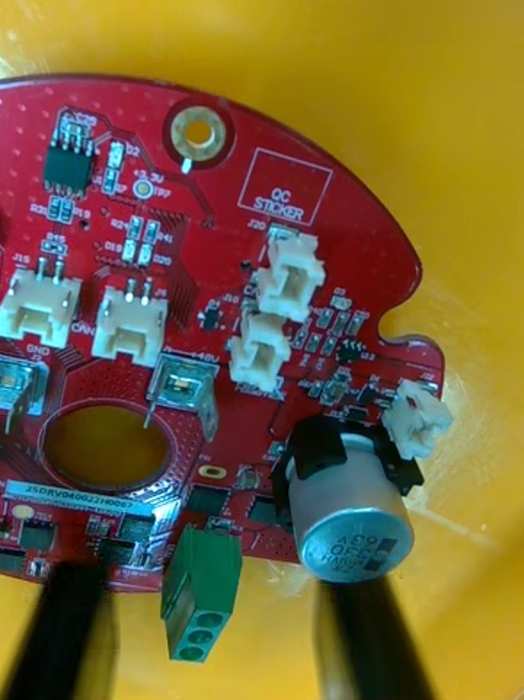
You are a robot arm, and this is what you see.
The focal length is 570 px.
What's the range from the camera to point (5, 66)? Use mm. Reply in plain English.
=> About 69 mm from the camera.
What's the range from the camera to the green terminal block @ (200, 593)? Use mm. Reply in plain English.
=> About 91 mm from the camera.
What's the range from the camera to point (515, 699)? Use mm. Reply in plain English.
=> About 144 mm from the camera.
What's the range from the camera to point (136, 83)? Use mm. Reply in plain English.
=> About 58 mm from the camera.
